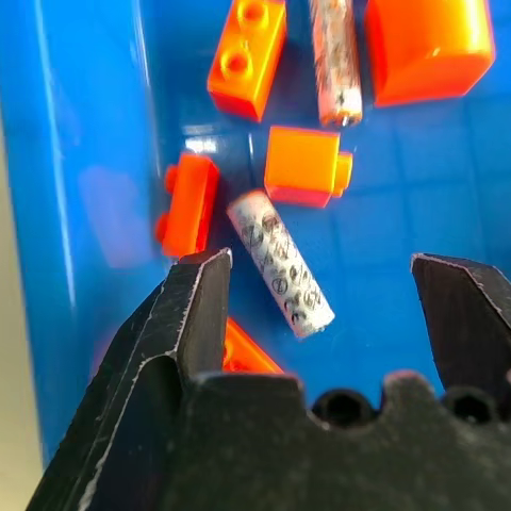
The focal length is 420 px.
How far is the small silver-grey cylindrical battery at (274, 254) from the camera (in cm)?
13.1
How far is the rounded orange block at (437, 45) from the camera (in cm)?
12.3
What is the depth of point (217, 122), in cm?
14.2
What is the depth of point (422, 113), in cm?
14.3
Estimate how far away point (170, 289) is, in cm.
8.0
